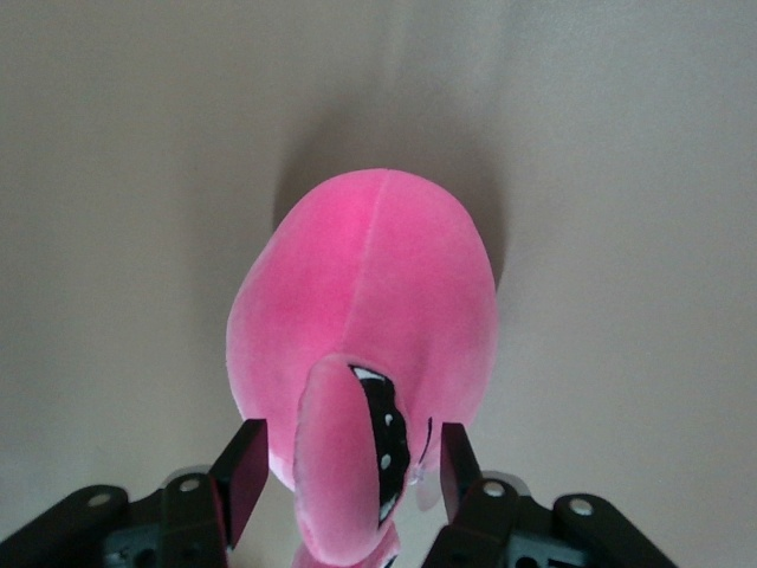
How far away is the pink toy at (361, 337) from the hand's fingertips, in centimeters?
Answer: 4.6 centimeters
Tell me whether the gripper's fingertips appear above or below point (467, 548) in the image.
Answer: above
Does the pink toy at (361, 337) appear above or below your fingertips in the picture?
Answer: above
